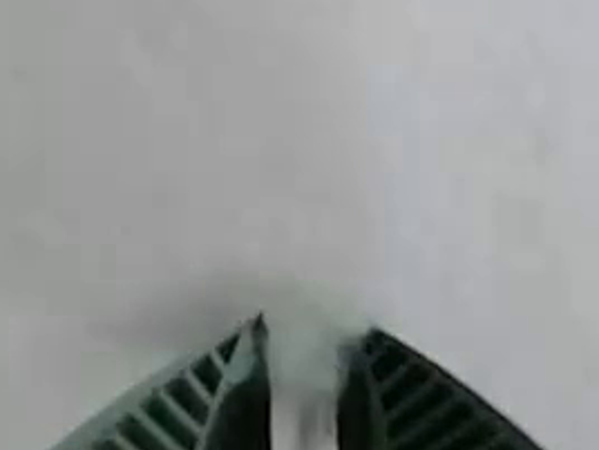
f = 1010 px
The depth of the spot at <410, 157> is thirteen centimetres.
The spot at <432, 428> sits eleven centimetres from the camera.
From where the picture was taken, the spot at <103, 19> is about twelve centimetres away.
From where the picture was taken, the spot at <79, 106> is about twelve centimetres away.
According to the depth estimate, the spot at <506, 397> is fourteen centimetres from the camera.
